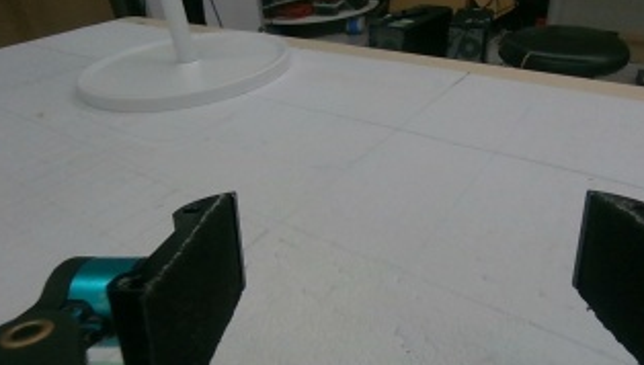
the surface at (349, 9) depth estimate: 257.7 cm
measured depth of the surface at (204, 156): 31.1 cm
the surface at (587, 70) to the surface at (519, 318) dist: 103.0 cm
